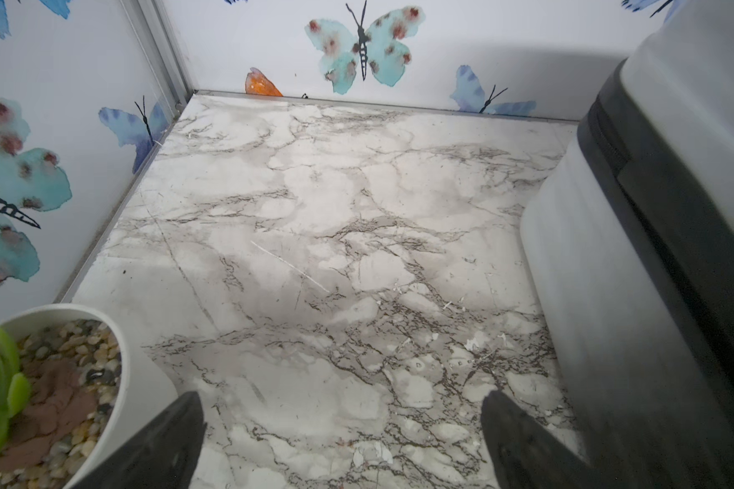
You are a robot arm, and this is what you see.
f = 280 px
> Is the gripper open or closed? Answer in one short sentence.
The gripper is open.
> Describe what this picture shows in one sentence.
A gripper's two dark fingers are over a marble-patterned surface, with a pot of pebbles on the left, a large grey and black object on the right, and white walls decorated with butterflies behind.
> how far sideways is the spot near (602, 138) from the tool tip
I need it in centimetres. Positive means right.
+16.9
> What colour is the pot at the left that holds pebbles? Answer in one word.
White
